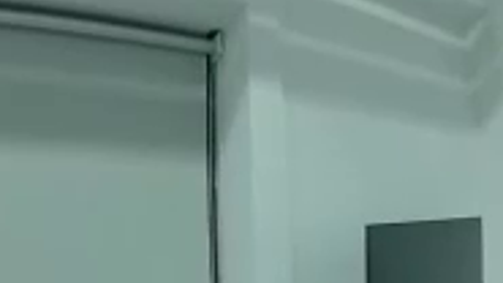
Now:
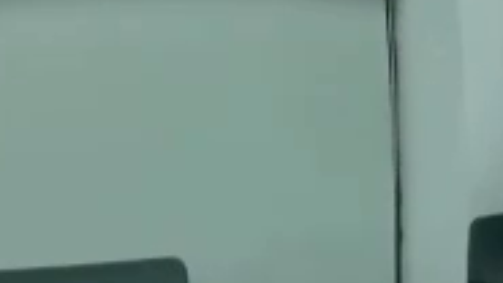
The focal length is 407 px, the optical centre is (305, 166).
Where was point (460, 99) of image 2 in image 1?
[253, 241]
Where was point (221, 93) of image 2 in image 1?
[70, 231]
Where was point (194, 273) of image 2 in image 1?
out of view
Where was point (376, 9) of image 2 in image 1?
[200, 165]
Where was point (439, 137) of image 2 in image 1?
[240, 268]
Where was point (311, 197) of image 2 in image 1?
out of view
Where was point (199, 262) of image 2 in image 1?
out of view
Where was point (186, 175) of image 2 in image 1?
out of view
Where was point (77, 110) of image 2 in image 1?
out of view
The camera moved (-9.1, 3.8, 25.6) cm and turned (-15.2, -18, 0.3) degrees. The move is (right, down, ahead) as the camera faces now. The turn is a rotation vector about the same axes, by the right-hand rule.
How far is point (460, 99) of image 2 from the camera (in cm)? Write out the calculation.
Same point in image 1: (253, 241)
Lens distortion: too large to triangulate
Depth ≈ 66.7 cm
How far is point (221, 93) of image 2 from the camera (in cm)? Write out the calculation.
Same point in image 1: (70, 231)
Lens distortion: too large to triangulate
Depth ≈ 75.6 cm
